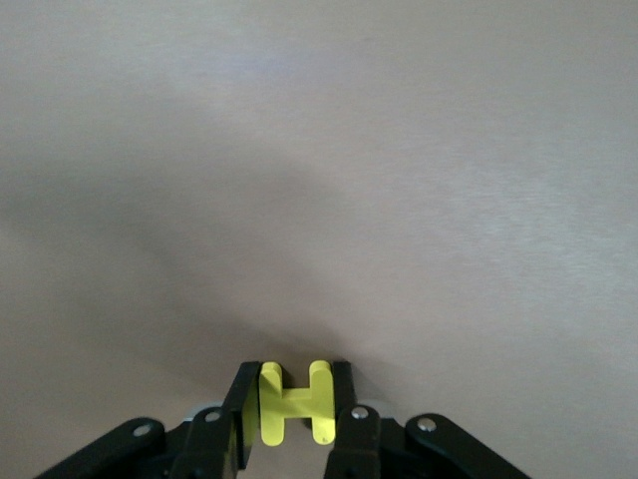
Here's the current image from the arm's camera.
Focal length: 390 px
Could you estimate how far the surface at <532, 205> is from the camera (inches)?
I'd estimate 5.8in.
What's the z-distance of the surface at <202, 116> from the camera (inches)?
6.0in or so.
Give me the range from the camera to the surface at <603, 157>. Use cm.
I'd estimate 14.5cm.
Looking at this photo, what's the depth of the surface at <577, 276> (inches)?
5.9in.
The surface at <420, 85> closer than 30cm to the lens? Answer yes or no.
Yes.
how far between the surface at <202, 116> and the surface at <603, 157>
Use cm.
Close to 15.5cm.
